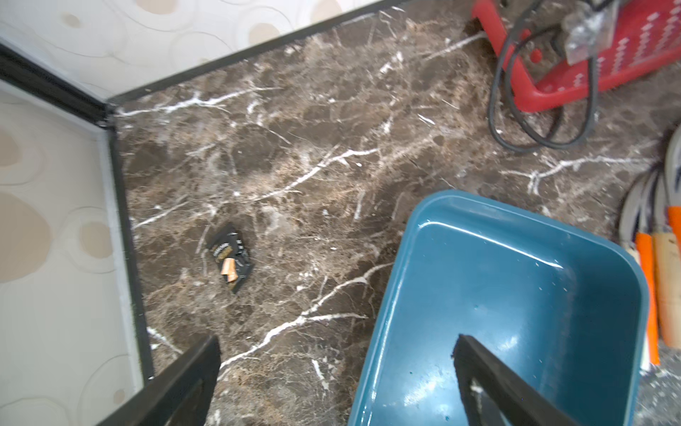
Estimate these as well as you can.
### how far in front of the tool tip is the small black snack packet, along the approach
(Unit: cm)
21.1 cm

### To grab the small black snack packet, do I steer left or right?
left

